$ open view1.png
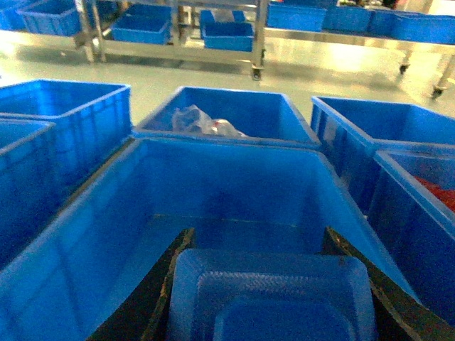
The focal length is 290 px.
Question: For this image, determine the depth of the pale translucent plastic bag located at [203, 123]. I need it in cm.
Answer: Roughly 71.6 cm.

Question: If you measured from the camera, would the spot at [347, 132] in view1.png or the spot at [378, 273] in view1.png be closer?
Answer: The spot at [378, 273] in view1.png sits closer.

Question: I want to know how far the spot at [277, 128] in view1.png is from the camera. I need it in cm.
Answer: The camera is 90.8 cm from the spot at [277, 128] in view1.png.

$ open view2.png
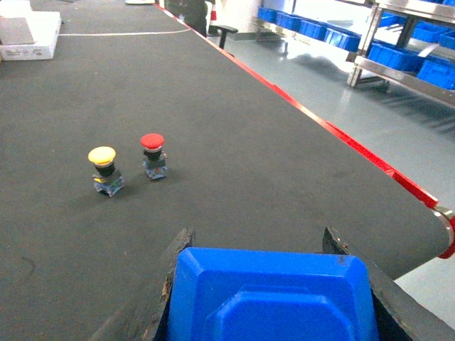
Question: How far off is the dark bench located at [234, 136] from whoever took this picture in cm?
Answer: Approximately 67.8 cm.

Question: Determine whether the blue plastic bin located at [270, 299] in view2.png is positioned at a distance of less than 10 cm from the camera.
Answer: Yes.

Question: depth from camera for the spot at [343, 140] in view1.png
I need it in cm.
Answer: I'd estimate 65.8 cm.

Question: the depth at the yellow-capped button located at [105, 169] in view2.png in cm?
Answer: The camera is 45.4 cm from the yellow-capped button located at [105, 169] in view2.png.

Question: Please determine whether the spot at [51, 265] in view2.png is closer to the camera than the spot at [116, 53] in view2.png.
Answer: Yes.

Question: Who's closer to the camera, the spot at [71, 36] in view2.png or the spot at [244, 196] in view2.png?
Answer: The spot at [244, 196] in view2.png sits closer.

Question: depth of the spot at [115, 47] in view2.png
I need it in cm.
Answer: Roughly 112.8 cm.

